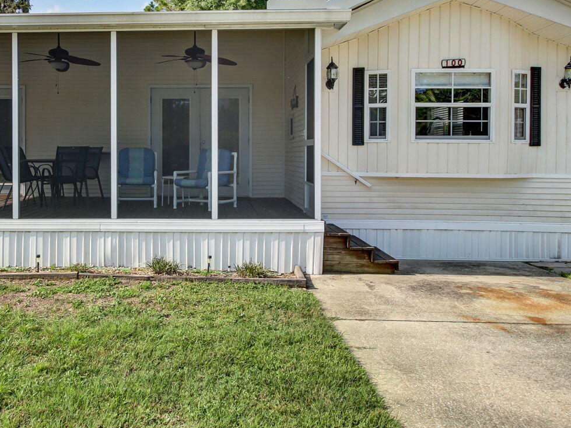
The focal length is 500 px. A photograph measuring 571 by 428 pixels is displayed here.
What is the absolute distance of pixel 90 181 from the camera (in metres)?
7.97

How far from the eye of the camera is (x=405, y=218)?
6679 mm

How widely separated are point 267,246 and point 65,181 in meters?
3.34

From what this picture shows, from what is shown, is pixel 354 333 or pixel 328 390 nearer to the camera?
pixel 328 390

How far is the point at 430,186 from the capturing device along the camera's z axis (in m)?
6.68

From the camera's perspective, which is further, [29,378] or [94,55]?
[94,55]

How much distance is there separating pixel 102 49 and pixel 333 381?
5953 mm

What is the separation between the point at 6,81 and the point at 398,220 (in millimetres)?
6565

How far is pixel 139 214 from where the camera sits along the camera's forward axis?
5.60 metres

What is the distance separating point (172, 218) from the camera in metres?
5.29

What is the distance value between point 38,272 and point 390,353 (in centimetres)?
331

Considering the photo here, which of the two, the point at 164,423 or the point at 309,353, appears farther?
the point at 309,353

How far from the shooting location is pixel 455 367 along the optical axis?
11.5 feet

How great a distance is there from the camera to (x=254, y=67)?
7890mm

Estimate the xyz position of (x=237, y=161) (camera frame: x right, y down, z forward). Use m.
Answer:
(-0.66, -0.71, 6.51)

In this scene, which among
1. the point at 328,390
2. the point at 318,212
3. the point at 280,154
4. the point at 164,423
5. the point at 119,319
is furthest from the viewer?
the point at 280,154

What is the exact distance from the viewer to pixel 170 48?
705 cm

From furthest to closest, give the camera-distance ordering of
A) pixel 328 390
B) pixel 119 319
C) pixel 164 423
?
pixel 119 319 → pixel 328 390 → pixel 164 423

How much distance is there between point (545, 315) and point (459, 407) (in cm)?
215

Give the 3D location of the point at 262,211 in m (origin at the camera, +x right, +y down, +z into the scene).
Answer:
(-0.34, -0.06, 6.45)

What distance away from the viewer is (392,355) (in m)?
3.58

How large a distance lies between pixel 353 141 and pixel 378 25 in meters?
1.42

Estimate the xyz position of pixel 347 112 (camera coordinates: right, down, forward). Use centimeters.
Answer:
(71, -128, 630)
